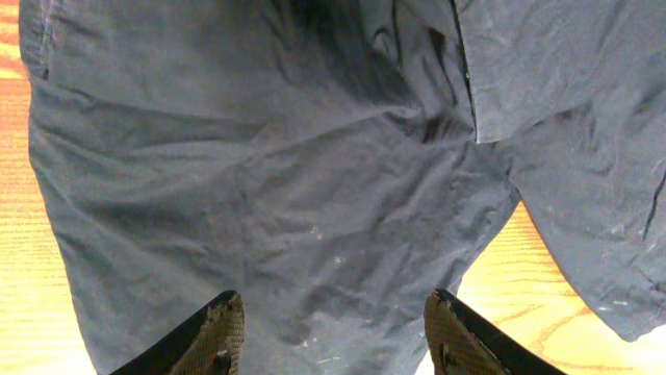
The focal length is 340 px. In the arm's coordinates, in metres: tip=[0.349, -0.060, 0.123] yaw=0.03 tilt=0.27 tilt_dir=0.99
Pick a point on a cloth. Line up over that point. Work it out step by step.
Cloth: at (266, 166)
Spot straight below the gripper: (302, 192)
Offset right in the picture ~ -0.022 m
Offset up in the picture ~ 0.018 m
Picture right, in the arm's axes = (cos(yaw), sin(yaw)) = (cos(0.03), sin(0.03)) = (1.000, 0.030)
Picture up, in the arm's axes = (-sin(yaw), cos(yaw)) = (-0.030, 1.000)
Move = offset right * picture right + offset up * picture up = -0.022 * (1.000, 0.030) + 0.018 * (-0.030, 1.000) = (-0.023, 0.017) m
New position = tip + move = (0.349, -0.060) + (-0.023, 0.017) = (0.326, -0.043) m
Distance to move = sqrt((-0.023)**2 + 0.017**2) = 0.029 m
Lined up already (within 0.02 m)? 0.029 >= 0.02, so no
